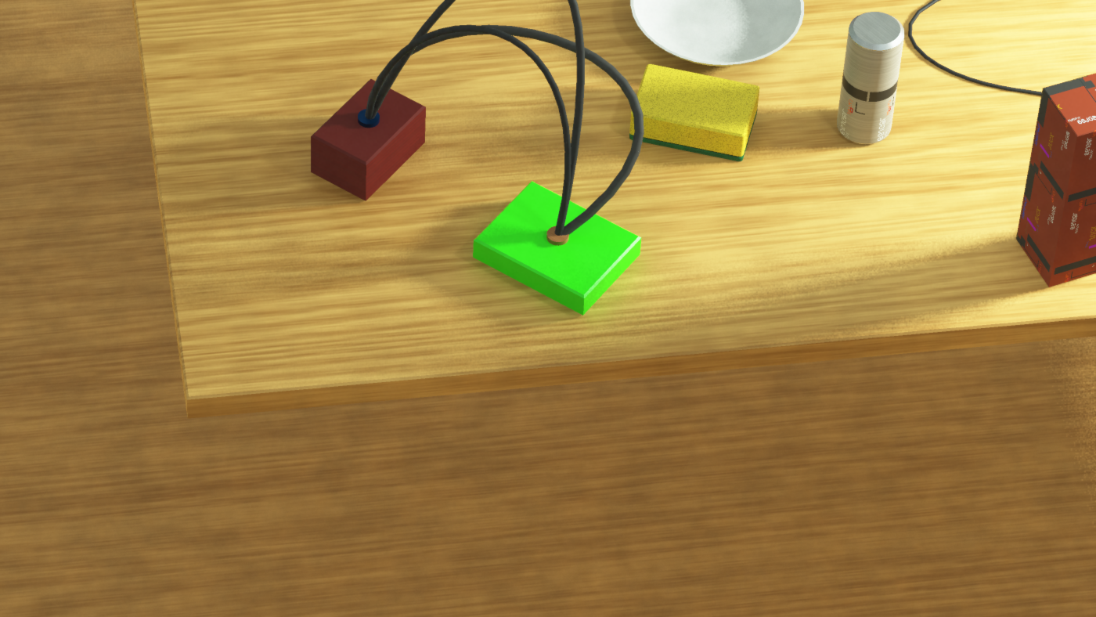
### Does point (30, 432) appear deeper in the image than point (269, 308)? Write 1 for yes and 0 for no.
1

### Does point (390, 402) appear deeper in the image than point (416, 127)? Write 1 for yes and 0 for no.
1

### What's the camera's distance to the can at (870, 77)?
4.09 metres

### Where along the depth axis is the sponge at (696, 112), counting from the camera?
4.13 metres

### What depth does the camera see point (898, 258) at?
4.06 metres

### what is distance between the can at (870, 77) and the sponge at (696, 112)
0.17 metres

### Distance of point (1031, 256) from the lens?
4.06 metres

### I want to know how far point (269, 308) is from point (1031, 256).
0.72 metres

